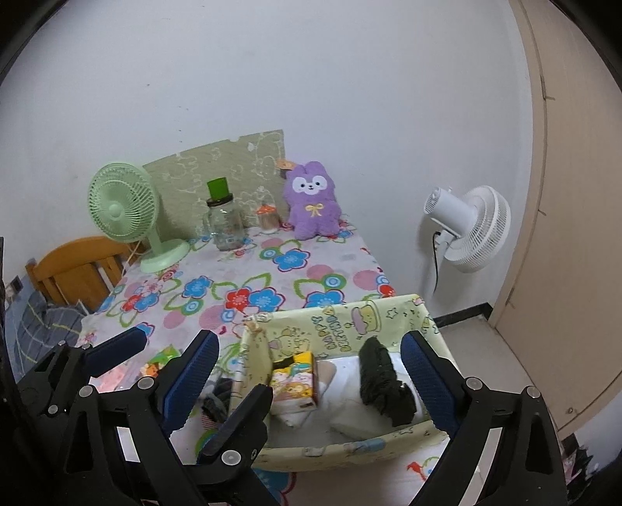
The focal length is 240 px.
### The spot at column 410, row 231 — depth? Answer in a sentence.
It's 0.801 meters away.

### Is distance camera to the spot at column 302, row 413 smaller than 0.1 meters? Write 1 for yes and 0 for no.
0

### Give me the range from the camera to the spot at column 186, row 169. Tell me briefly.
Roughly 0.607 meters from the viewpoint.

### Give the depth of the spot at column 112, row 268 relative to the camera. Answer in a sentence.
It's about 0.695 meters away.

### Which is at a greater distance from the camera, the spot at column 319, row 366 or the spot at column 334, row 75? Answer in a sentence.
The spot at column 334, row 75 is the farther one.

